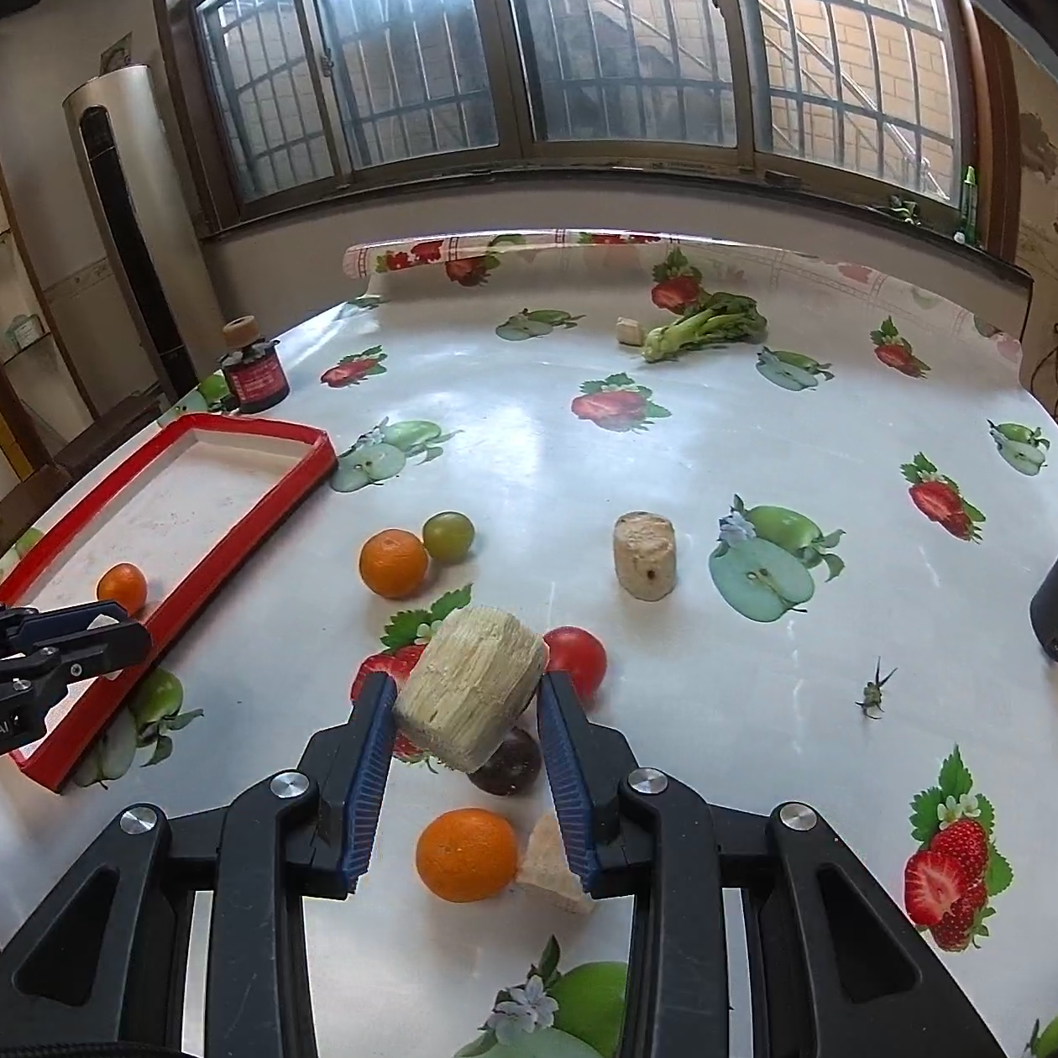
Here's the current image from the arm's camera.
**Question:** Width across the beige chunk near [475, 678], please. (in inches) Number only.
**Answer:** 1.0

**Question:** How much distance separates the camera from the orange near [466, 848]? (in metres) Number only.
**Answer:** 0.147

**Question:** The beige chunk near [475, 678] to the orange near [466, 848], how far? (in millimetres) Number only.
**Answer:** 76

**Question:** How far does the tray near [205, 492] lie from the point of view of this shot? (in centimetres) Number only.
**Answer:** 37.3

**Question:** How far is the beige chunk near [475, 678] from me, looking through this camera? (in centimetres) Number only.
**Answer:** 11.1

